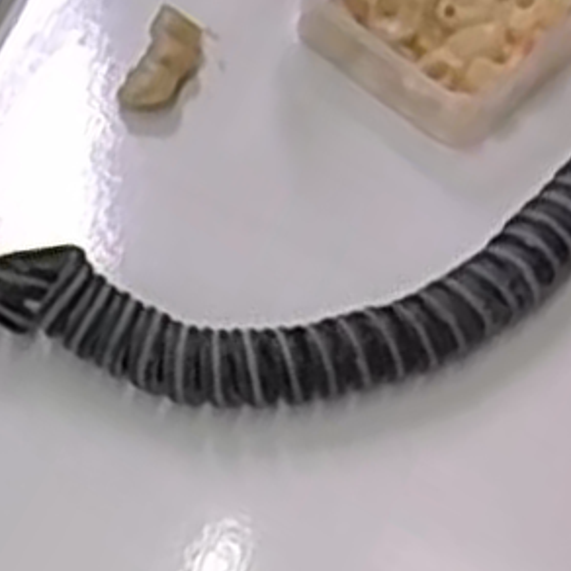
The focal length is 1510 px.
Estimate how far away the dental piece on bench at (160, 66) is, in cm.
33.1
